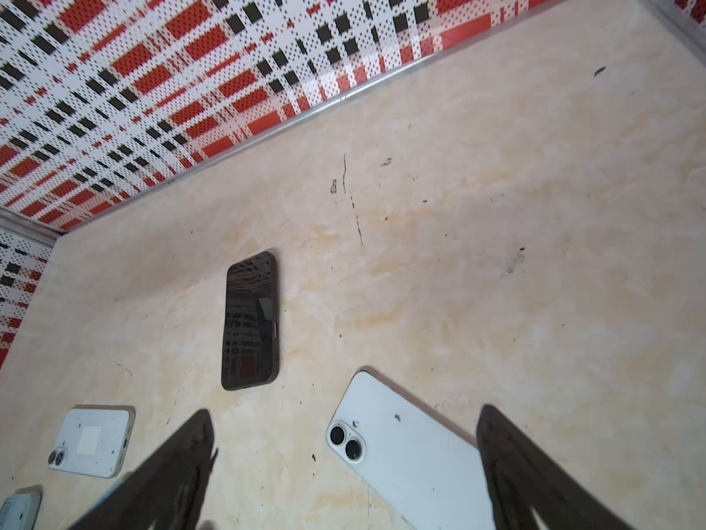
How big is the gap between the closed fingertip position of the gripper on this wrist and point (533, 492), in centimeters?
5.2

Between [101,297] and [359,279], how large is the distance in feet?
1.628

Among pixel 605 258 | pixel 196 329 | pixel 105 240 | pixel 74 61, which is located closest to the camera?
pixel 605 258

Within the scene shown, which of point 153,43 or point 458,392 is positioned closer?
point 458,392

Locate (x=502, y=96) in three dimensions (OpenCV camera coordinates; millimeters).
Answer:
(174, -185, 351)

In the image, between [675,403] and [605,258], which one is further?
[605,258]

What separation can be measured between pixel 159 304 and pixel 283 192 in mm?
252

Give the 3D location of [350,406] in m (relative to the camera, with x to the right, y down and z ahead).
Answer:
(-0.003, 0.121, 0.274)

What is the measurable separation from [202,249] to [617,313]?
491 millimetres

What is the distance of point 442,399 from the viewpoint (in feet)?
0.838

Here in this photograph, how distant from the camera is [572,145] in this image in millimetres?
296

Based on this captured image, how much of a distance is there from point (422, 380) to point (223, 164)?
0.476m

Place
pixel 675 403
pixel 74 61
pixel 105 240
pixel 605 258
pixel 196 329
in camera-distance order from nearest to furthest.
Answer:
pixel 675 403 < pixel 605 258 < pixel 196 329 < pixel 74 61 < pixel 105 240

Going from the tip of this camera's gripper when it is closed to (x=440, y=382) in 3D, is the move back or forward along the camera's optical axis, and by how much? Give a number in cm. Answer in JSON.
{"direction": "forward", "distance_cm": 16.6}

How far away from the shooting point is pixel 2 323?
61.5 centimetres

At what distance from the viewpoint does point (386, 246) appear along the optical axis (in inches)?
13.10

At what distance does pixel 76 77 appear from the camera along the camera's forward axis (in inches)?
17.48

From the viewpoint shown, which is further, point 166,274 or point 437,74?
point 166,274

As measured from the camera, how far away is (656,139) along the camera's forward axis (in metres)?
0.271

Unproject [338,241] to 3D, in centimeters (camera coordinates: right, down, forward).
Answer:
(-1.8, -2.7, 36.1)

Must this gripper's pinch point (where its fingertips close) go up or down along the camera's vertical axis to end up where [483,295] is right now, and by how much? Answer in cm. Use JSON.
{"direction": "up", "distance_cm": 2.3}

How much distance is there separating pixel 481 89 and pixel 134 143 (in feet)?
2.017

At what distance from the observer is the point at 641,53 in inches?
12.08

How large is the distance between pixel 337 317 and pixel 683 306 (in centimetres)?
27.2

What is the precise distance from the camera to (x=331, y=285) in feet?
1.116

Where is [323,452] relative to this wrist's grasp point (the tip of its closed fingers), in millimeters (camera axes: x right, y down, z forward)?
(-23, 113, 180)

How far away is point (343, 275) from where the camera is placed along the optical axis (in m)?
0.340
